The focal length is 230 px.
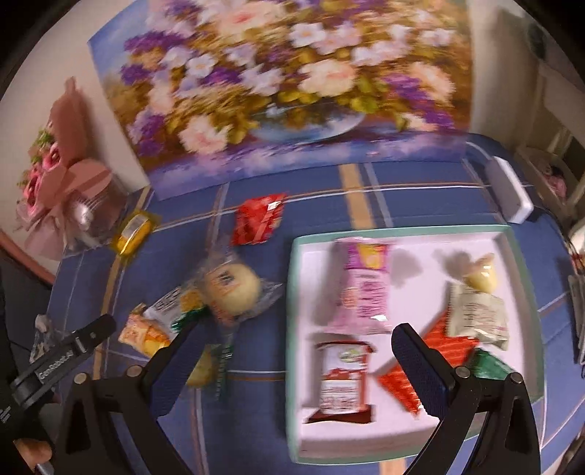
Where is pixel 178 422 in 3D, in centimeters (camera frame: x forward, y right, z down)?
(18.7, -14.1, 19.8)

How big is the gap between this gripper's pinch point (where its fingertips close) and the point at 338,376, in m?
0.085

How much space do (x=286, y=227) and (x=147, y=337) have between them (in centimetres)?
22.7

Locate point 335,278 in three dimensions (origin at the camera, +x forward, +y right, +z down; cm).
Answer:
(24.0, 4.2, 2.3)

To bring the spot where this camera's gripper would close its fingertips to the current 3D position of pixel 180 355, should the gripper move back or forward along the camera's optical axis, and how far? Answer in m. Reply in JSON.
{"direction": "back", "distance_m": 0.052}

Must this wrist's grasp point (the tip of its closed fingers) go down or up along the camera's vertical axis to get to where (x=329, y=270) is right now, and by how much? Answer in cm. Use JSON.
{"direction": "up", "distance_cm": 2.2}

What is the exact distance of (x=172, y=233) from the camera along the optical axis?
33.1 cm

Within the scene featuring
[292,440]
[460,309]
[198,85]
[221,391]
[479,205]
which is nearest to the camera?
[292,440]

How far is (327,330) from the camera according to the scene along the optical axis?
202 mm

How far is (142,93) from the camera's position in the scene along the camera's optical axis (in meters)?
0.214

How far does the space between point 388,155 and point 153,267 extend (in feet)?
1.363

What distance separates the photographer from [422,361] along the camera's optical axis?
72 mm

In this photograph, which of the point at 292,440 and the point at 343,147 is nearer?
the point at 292,440

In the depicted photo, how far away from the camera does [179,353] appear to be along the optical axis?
0.252ft

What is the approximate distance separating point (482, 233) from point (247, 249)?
0.313 meters

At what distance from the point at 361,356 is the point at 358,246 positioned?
0.108m

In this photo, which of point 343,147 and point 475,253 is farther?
point 343,147

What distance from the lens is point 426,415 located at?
15.2cm

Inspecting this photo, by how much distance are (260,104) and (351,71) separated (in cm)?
13.5

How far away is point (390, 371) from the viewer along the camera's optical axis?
18.0cm

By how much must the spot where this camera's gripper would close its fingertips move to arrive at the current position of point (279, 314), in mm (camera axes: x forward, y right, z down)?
(107, -19, 25)

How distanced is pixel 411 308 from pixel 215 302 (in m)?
0.201

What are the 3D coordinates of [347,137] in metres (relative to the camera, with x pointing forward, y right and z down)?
(0.296, 0.076, -0.179)

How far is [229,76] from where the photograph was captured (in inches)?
8.69

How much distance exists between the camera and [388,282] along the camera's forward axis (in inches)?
7.76

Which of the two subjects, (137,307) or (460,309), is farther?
(137,307)

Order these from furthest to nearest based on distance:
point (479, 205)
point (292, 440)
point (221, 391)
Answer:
point (479, 205) > point (221, 391) > point (292, 440)
